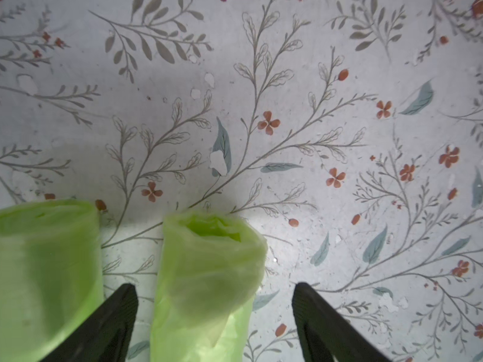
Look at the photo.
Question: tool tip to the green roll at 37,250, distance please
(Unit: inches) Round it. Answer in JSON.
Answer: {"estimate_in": 3}

